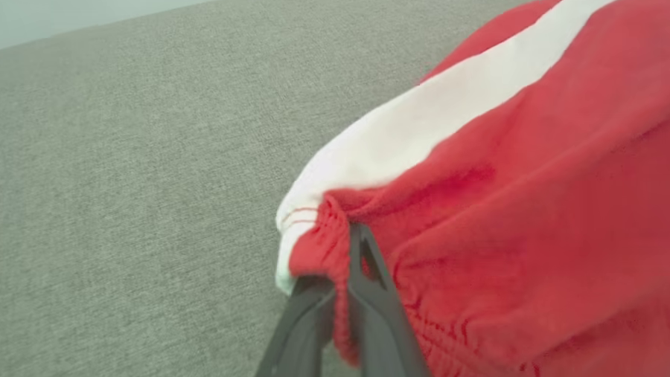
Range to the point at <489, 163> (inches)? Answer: 5.5 inches.
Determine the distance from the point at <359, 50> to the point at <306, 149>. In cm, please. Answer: 10.2 centimetres.
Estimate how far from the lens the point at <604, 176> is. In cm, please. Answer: 13.0 centimetres.
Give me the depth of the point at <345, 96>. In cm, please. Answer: 22.2 centimetres.
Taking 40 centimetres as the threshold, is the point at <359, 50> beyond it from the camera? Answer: Nope.
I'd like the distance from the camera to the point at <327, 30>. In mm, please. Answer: 277 millimetres.
